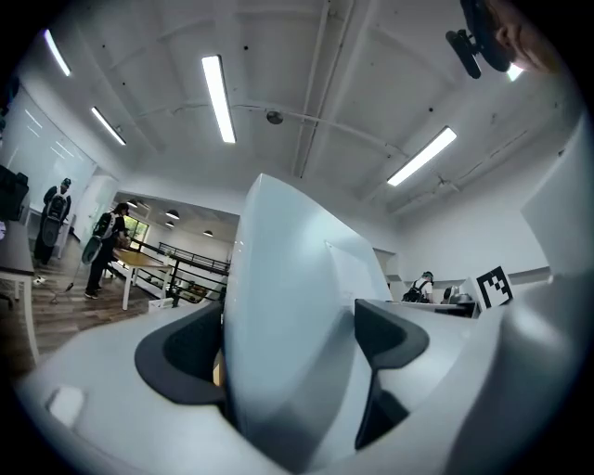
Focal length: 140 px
- From point (x=202, y=157), how far is point (x=282, y=141) in meters? Tell me briefly.
- My estimate is 2.29 m.
- From this vantage point, how far off is point (x=288, y=169) in meters? Tell me briefly.
- 3.36 m.
- Point (x=387, y=232) is how far from point (x=288, y=169) in meters? Tell me briefly.
- 3.13 m
- Please tell me whether point (x=282, y=141) or point (x=387, y=232) is farther from the camera. Tell me briefly.
- I'd go with point (x=387, y=232).
- quick check: point (x=353, y=125) or point (x=241, y=158) closer to cam? Tell me briefly.
- point (x=353, y=125)
- How far from point (x=283, y=168) is point (x=353, y=125) in meters? Tell me briefly.
- roughly 1.92 m
